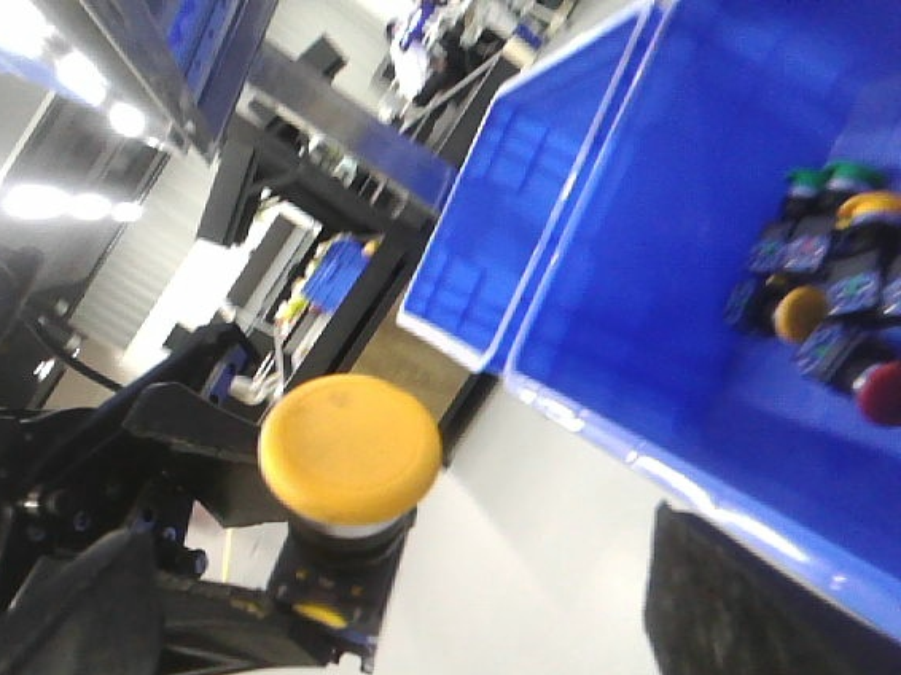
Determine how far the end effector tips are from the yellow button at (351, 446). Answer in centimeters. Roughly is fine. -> Approximately 5 centimeters.
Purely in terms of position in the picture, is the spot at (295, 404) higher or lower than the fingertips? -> Higher.
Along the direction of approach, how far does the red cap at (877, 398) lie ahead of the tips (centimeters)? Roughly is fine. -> Approximately 30 centimeters.
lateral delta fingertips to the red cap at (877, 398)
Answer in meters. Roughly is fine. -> Right 0.26 meters.
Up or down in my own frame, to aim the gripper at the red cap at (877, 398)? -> Down.
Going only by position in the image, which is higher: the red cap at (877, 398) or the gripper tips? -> The red cap at (877, 398).
